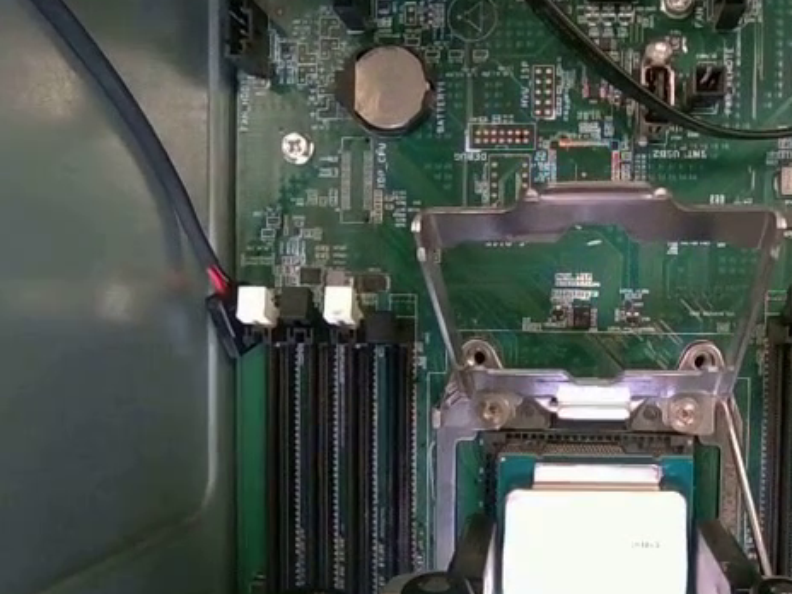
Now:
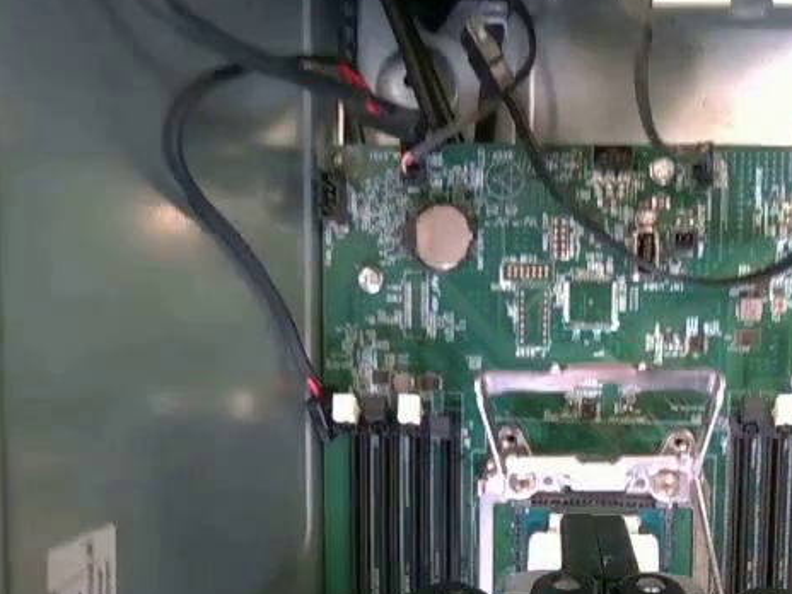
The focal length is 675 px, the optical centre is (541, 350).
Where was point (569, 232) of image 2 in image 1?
[555, 85]
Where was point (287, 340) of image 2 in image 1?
[178, 215]
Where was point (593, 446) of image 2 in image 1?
[586, 363]
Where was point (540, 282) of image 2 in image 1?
[517, 149]
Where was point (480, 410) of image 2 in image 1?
[439, 317]
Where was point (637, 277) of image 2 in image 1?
[645, 141]
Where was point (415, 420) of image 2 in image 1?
[348, 320]
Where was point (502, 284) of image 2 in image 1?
[469, 152]
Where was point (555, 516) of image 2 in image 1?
[540, 463]
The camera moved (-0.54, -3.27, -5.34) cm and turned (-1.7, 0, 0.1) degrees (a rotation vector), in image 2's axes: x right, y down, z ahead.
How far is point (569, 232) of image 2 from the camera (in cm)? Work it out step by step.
Same point in image 1: (555, 85)
Lens distortion: small
With the camera's turn undone = (555, 85) rotated by (1.7, 0, -0.1) degrees = (555, 62)
Disparity in y = 62 - 232 = -170 px
Pixels from centre = 62 - 350 = -288 px
Depth = (focal length · move down - pixels from centre · move ahead) / disparity = (675 · (-3.27) - (-288) · (-5.34)) / (-170) = (-2207.25 - 1537.92) / (-170) = -3745.17 / (-170) = 22.0 cm
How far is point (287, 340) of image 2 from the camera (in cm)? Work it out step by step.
Same point in image 1: (178, 215)
Lens distortion: small
With the camera's turn undone = (178, 215) rotated by (1.7, 0, -0.1) degrees = (175, 195)
Disparity in y = 195 - 340 = -145 px
Pixels from centre = 195 - 350 = -155 px
Depth = (focal length · move down - pixels from centre · move ahead) / disparity = (675 · (-3.27) - (-155) · (-5.34)) / (-145) = (-2207.25 - 827.7) / (-145) = -3034.95 / (-145) = 20.9 cm
